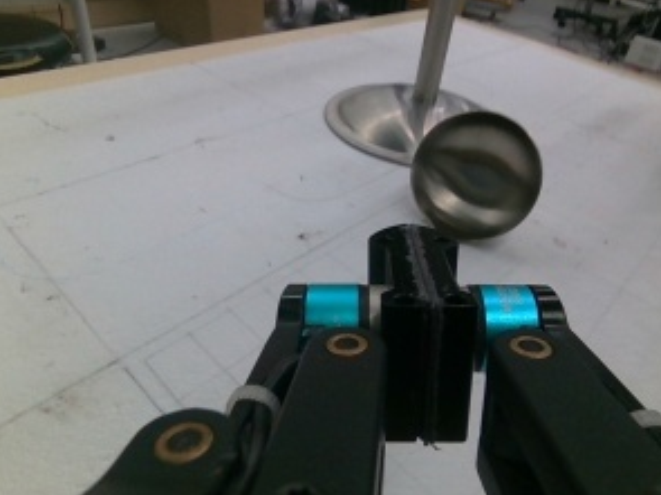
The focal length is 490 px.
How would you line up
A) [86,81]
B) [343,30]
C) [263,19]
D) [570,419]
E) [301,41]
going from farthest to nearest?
[263,19], [343,30], [301,41], [86,81], [570,419]

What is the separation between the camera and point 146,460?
0.051 meters

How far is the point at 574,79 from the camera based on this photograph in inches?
20.09

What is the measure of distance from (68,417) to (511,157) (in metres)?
0.224

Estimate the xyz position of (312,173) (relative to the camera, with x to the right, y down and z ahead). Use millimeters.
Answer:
(-11, -46, 305)

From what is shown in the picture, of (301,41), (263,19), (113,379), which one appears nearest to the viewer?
(113,379)

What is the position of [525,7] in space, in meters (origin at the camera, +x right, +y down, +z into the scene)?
(1.534, -1.885, 3.698)

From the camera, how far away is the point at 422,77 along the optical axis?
35.4 centimetres

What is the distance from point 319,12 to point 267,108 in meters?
2.267

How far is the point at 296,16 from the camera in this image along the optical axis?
239.3 centimetres

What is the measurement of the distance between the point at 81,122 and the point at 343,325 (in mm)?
320

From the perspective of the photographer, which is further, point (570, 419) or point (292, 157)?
point (292, 157)

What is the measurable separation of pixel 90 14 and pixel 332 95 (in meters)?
2.378

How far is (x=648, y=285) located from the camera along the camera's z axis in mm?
247

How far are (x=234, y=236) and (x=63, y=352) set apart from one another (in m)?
0.092

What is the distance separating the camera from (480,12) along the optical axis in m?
3.420

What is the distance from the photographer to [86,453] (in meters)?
0.159

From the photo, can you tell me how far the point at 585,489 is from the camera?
4.4 cm

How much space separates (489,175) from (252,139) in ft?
0.533

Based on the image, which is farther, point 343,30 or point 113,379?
point 343,30

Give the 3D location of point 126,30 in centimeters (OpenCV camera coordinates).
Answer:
(-97.5, -104.6, 238.3)

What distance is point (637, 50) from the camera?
280.3 centimetres

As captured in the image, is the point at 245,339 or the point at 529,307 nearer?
the point at 529,307
